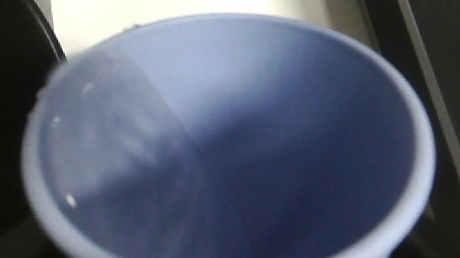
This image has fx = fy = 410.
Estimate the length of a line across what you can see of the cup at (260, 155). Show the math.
True span ≈ 7.2 cm
Opposite edges: (22, 155), (433, 155)
Apparent span = 433 − 22 = 411 px
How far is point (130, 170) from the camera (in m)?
0.112
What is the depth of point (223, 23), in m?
0.113
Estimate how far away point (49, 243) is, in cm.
7.5
